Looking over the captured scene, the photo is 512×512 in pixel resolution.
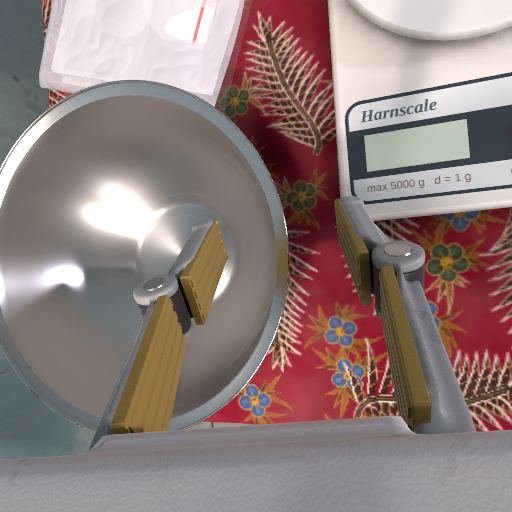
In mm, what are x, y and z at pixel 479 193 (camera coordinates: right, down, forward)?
(131, -37, 209)

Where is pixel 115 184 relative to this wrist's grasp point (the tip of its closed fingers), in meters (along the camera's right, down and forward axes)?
(-0.117, -0.049, 0.098)

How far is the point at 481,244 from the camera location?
230 mm

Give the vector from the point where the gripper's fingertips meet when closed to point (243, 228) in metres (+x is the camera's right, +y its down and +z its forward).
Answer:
(-0.020, -0.015, 0.086)

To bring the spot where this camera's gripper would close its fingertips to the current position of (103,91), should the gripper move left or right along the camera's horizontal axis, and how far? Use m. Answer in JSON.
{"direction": "left", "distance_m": 0.098}

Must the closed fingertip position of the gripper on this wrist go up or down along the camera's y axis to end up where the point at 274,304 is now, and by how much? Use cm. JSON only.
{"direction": "down", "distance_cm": 2.9}

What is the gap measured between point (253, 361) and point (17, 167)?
7.43 inches

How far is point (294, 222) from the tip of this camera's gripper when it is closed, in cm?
9.4

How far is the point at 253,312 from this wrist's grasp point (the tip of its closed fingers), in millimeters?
80

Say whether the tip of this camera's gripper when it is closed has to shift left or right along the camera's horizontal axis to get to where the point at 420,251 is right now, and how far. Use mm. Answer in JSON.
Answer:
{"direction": "right", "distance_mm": 44}

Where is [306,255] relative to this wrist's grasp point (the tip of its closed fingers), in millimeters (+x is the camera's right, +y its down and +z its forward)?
(26, 5, 88)

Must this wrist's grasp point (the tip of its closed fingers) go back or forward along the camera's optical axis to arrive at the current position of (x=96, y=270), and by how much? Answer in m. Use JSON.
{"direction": "forward", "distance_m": 0.109}

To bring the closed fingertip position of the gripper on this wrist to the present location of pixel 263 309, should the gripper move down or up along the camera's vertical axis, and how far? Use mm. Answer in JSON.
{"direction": "down", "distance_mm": 39}

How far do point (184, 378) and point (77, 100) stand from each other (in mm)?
184

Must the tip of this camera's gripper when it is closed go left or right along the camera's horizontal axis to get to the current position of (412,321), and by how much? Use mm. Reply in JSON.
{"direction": "right", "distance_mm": 30}

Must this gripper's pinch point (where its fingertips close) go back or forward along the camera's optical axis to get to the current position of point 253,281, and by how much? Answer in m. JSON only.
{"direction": "forward", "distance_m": 0.078}

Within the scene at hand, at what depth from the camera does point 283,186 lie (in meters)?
0.265

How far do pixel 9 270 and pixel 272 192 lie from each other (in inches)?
7.36

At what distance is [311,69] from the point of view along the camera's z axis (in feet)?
0.846

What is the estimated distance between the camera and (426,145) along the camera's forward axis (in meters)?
0.216
